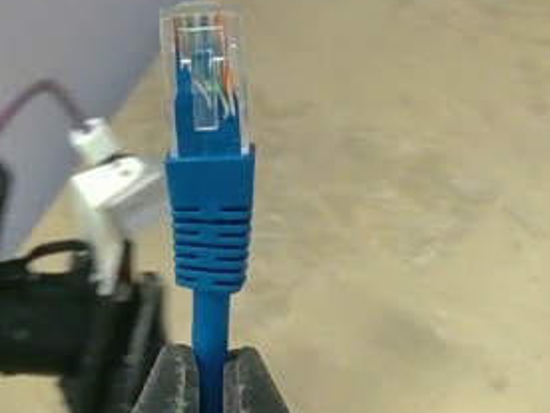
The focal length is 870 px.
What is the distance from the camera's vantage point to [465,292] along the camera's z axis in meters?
0.578

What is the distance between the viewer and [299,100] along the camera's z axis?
73.2 cm

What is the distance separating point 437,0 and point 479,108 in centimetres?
11.4

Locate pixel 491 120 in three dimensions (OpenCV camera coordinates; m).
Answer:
(0.151, -0.059, 0.627)

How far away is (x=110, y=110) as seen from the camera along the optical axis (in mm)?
900

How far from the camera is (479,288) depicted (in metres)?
0.573

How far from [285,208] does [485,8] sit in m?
0.212

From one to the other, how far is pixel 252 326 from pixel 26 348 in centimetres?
23.1

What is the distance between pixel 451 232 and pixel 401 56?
0.166 m

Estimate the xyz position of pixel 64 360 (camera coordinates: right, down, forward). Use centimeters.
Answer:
(-11.6, 8.4, 46.5)

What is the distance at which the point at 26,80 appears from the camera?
0.826m

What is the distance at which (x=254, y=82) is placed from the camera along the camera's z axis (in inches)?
30.37

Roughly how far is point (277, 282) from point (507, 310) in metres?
0.179

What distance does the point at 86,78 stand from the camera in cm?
86.9

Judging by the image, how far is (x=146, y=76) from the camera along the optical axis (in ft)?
2.812

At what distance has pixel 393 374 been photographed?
57.7cm

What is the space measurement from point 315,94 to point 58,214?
0.291m

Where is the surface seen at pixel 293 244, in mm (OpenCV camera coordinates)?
(13, 30, 668)
